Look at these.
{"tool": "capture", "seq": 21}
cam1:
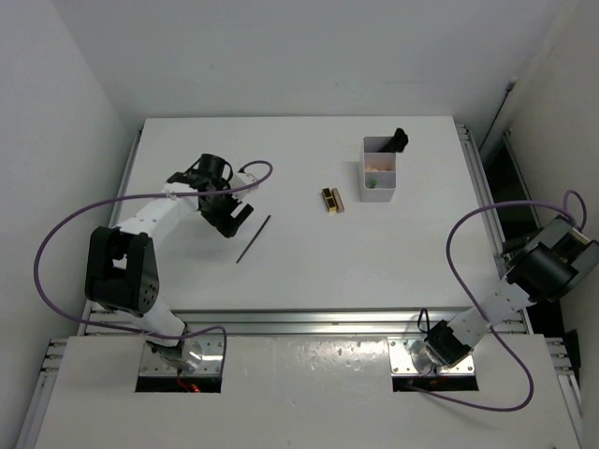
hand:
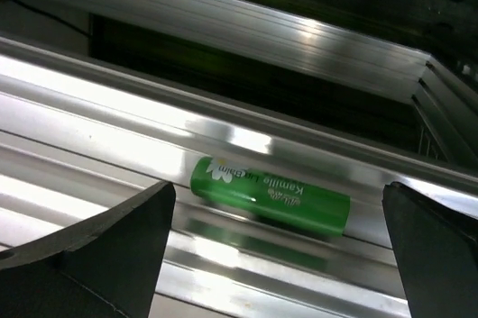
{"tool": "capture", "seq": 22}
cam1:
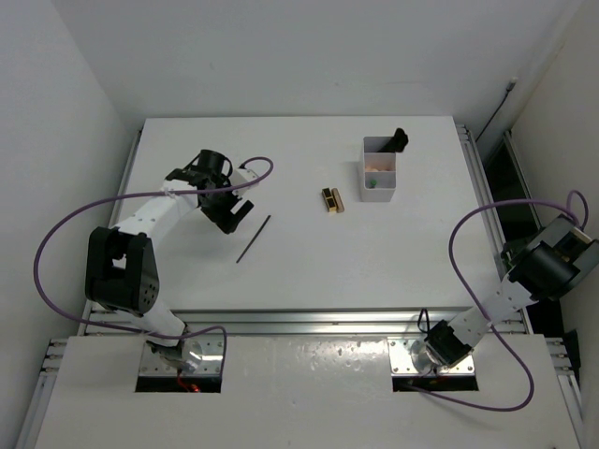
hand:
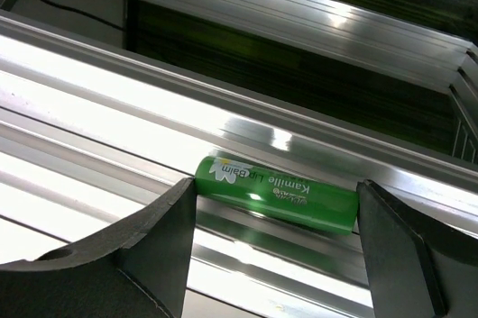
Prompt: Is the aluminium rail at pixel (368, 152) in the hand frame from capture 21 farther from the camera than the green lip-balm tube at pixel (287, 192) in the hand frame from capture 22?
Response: Yep

